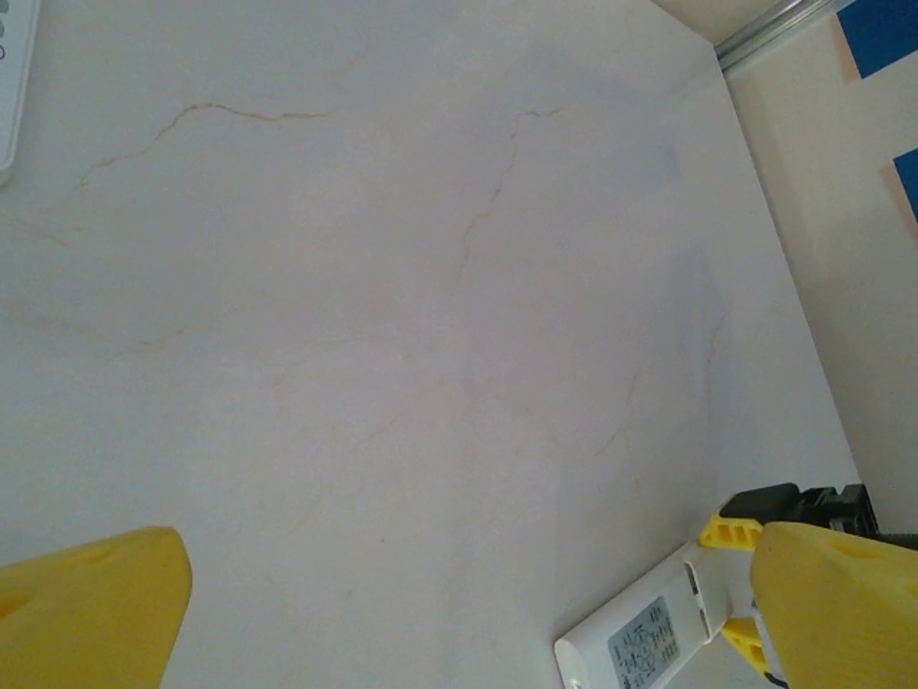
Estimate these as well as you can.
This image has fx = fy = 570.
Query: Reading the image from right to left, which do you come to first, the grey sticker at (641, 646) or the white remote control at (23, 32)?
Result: the grey sticker
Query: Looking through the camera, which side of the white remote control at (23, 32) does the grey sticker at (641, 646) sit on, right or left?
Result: right
